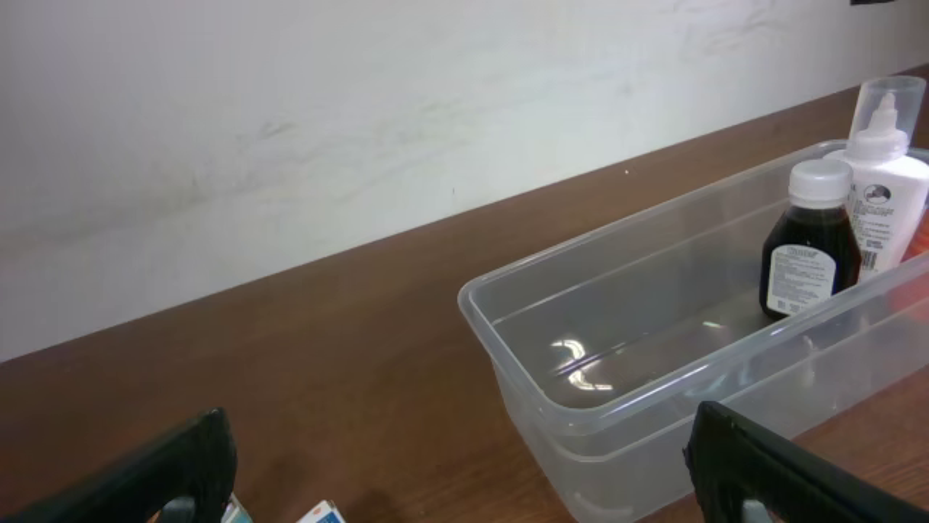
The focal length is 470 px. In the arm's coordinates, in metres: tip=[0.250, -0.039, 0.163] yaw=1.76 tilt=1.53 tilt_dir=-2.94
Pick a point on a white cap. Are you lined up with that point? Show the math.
White cap: pixel (820, 176)
Spot straight below the gripper: below the picture
Offset right in the picture ≈ 0.203 m
Offset up in the picture ≈ 0.202 m
Picture right, in the arm's axes = (cos(yaw), sin(yaw)) = (cos(1.76), sin(1.76)) = (-0.188, 0.982)
Picture up, in the arm's axes = (-sin(yaw), cos(yaw)) = (-0.982, -0.188)
Move = offset right × picture right + offset up × picture up = 0.203 × (-0.188, 0.982) + 0.202 × (-0.982, -0.188) = (-0.237, 0.161) m
Goal = tip + move = (0.250, -0.039) + (-0.237, 0.161) = (0.013, 0.122) m
Distance to move = √((-0.237)² + 0.161²) = 0.287 m
Lined up (within 0.02 m)? 0.287 ≥ 0.02, so no
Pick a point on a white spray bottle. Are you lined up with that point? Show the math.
White spray bottle: pixel (889, 193)
Spot straight below the gripper: below the picture
Offset right in the picture ≈ 0.261 m
Offset up in the picture ≈ 0.223 m
Picture right, in the arm's axes = (cos(yaw), sin(yaw)) = (cos(1.76), sin(1.76)) = (-0.188, 0.982)
Picture up, in the arm's axes = (-sin(yaw), cos(yaw)) = (-0.982, -0.188)
Move = offset right × picture right + offset up × picture up = 0.261 × (-0.188, 0.982) + 0.223 × (-0.982, -0.188) = (-0.268, 0.214) m
Goal = tip + move = (0.250, -0.039) + (-0.268, 0.214) = (-0.018, 0.175) m
Distance to move = √((-0.268)² + 0.214²) = 0.343 m
Lined up (within 0.02 m)? 0.343 ≥ 0.02, so no
